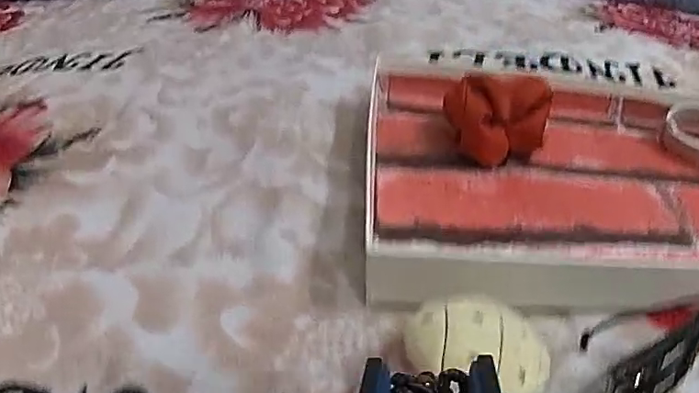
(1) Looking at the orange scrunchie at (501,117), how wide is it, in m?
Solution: 0.065 m
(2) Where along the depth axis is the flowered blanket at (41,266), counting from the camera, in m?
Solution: 0.266 m
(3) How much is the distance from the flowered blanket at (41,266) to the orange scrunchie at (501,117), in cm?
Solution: 29.5 cm
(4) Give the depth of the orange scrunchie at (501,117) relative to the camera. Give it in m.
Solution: 0.358 m
